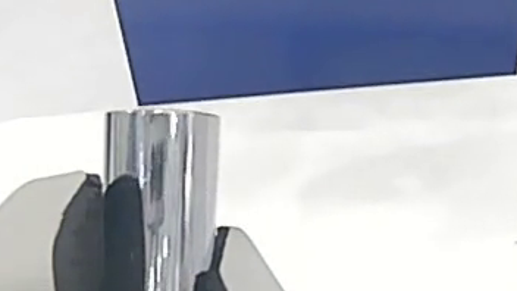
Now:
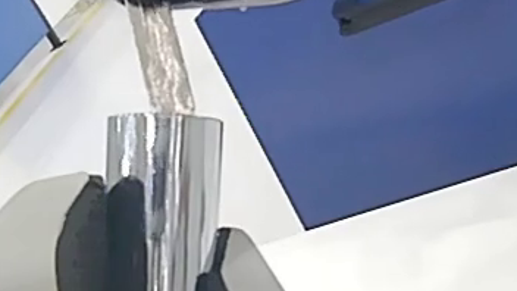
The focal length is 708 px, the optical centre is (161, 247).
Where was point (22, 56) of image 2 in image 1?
out of view
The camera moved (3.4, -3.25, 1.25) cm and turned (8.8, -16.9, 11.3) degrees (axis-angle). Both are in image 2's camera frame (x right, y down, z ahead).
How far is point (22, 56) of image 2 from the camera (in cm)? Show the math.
In image 1: out of view, so can't triangulate
Depth by eye ≈ 516.1 cm
